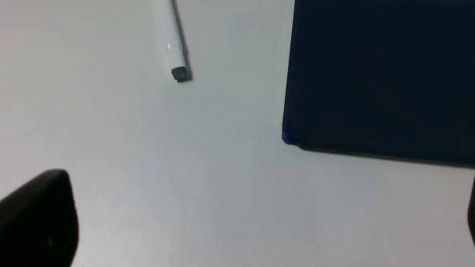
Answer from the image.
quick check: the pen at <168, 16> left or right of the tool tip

Left

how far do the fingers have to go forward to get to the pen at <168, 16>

Approx. 12.4 inches

